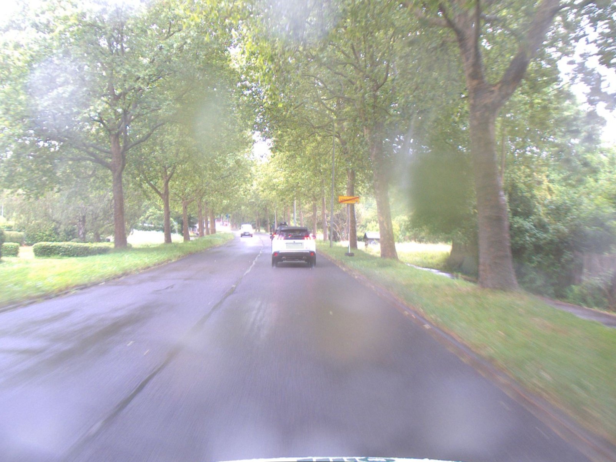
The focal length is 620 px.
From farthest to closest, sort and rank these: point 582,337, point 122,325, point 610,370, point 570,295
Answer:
point 570,295
point 122,325
point 582,337
point 610,370

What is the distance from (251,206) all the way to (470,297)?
12.9 metres

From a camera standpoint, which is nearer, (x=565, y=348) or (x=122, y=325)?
(x=565, y=348)

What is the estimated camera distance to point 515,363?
6.57 m

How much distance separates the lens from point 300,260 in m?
24.1

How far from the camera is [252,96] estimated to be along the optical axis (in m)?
32.8

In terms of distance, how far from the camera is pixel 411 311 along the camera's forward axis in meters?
11.6

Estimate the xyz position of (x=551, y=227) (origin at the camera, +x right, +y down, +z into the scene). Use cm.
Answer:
(938, -12, 2385)

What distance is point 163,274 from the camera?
67.4ft

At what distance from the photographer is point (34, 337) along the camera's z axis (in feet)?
28.5

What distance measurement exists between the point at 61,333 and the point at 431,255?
150 ft

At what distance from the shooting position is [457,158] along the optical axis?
82.7 ft

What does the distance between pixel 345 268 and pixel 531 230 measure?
27.9ft

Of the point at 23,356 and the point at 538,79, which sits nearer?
the point at 23,356

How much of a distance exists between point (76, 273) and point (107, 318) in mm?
7684

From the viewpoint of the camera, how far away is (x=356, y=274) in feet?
65.9

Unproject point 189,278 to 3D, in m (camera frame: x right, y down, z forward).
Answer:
(-3.67, 1.40, 19.37)

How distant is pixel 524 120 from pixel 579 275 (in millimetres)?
7987

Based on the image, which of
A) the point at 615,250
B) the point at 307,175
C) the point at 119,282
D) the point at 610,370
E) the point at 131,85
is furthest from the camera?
the point at 307,175

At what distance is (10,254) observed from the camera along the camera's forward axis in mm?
48285

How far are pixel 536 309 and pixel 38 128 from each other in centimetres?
2568

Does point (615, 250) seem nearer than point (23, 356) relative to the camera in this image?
No

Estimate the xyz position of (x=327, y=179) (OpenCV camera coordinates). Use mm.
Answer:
(1631, -4089, 51285)
